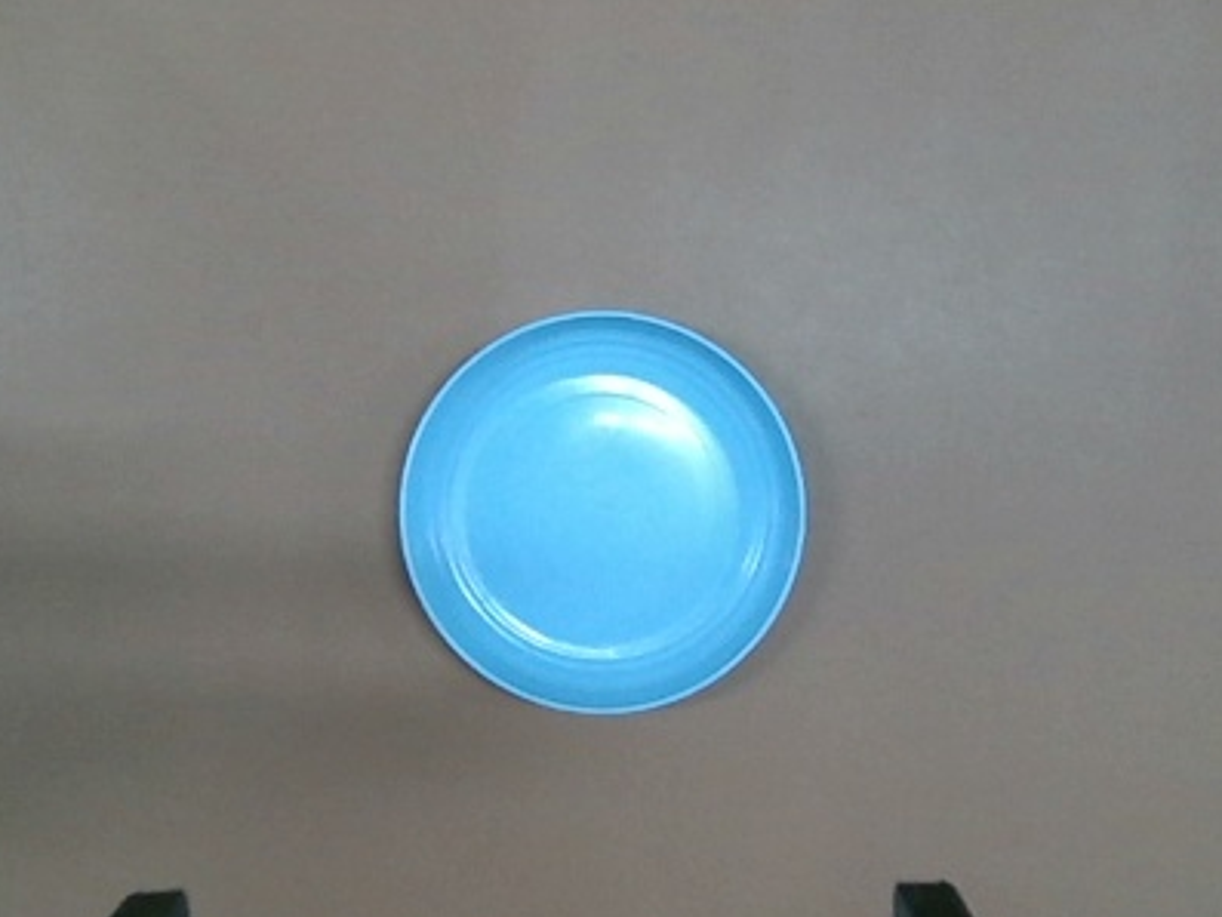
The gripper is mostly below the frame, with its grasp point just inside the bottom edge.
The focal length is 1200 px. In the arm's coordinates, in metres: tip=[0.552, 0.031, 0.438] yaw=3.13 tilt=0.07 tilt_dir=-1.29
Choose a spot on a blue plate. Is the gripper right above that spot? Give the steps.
Blue plate: at (601, 481)
Spot straight below the gripper: (614, 547)
Error right in the picture ~ -0.006 m
Error up in the picture ~ 0.033 m
Picture right, in the arm's axes = (cos(yaw), sin(yaw)) = (cos(3.13), sin(3.13)) = (-1.000, 0.012)
Picture up, in the arm's axes = (-sin(yaw), cos(yaw)) = (-0.012, -1.000)
Move = error right * picture right + error up * picture up = -0.006 * (-1.000, 0.012) + 0.033 * (-0.012, -1.000) = (0.006, -0.033) m
Goal = tip + move = (0.552, 0.031) + (0.006, -0.033) = (0.558, -0.002) m
Distance to move = sqrt(0.006**2 + (-0.033)**2) = 0.034 m
Lined up (within 0.02 m)? 0.034 >= 0.02, so no
